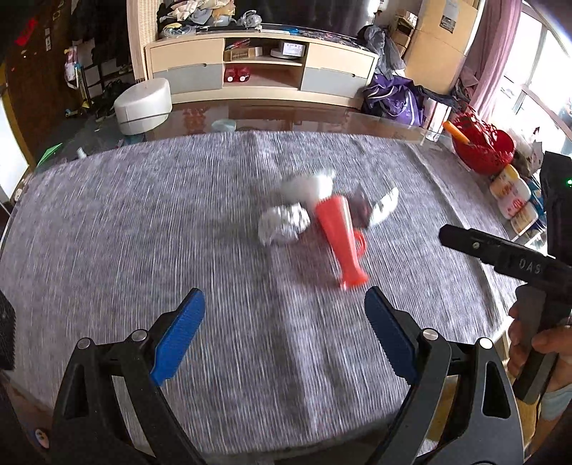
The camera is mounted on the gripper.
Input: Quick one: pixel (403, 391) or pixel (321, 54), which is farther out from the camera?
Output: Pixel (321, 54) is the more distant one.
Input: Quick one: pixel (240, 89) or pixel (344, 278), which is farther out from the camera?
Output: Pixel (240, 89) is the more distant one.
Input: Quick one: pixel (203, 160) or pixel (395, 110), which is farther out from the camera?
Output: Pixel (395, 110) is the more distant one.
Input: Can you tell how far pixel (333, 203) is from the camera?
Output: I'd estimate 21.7 cm.
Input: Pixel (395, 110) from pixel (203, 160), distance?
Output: Best guess: 146.1 cm.
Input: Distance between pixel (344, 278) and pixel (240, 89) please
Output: Just about 141.3 cm.
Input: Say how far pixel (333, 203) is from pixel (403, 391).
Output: Looks like 20.4 cm.
